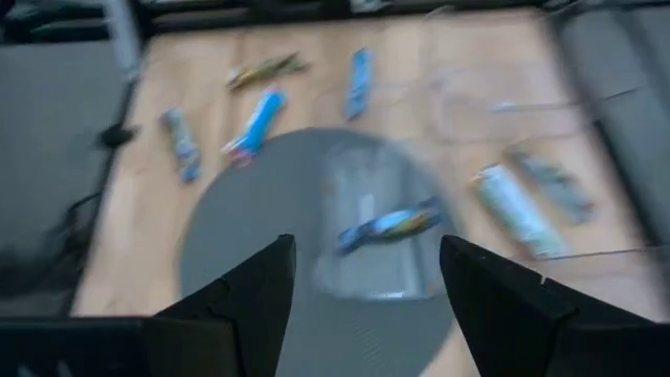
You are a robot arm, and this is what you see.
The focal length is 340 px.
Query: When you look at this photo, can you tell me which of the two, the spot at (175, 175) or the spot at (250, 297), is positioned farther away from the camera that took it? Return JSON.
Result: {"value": "spot at (175, 175)"}
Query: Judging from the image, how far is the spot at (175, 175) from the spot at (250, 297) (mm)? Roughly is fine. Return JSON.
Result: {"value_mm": 488}
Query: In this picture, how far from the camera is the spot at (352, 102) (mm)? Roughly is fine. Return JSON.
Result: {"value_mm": 521}
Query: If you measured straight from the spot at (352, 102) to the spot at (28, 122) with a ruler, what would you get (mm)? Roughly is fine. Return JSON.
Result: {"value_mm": 537}
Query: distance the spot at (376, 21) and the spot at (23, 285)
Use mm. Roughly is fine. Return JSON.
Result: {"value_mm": 676}
